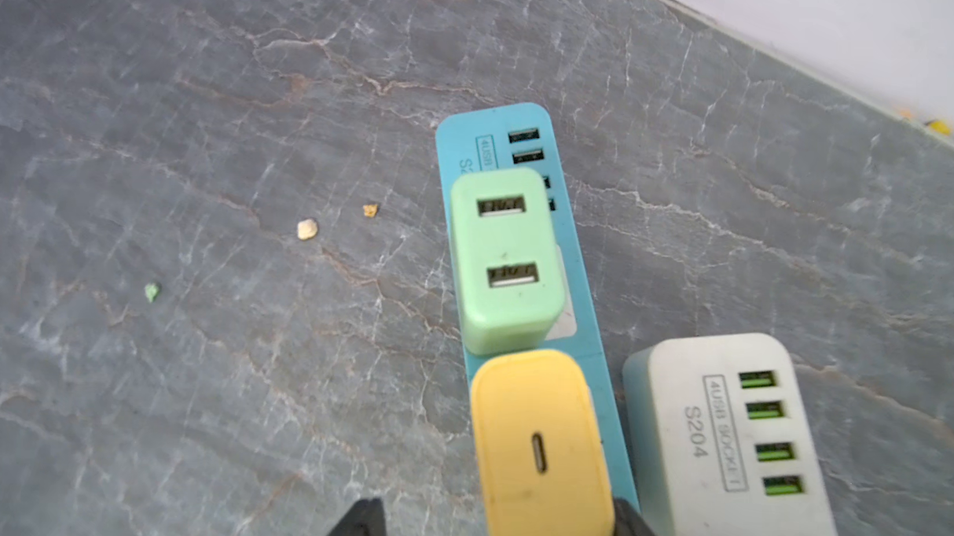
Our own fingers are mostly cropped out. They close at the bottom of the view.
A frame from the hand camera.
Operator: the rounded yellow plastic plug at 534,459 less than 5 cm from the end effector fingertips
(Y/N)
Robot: Y
